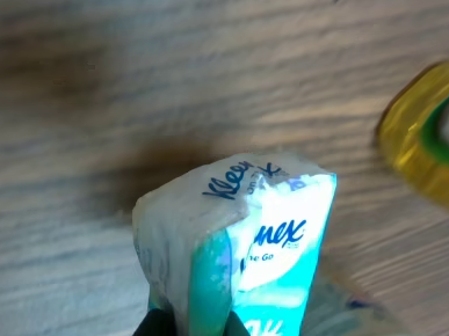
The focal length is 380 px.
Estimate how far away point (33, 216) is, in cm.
13.5
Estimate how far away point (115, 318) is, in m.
0.163
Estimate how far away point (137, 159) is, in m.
0.138
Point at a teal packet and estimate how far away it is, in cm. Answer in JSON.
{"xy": [230, 224], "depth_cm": 7.5}
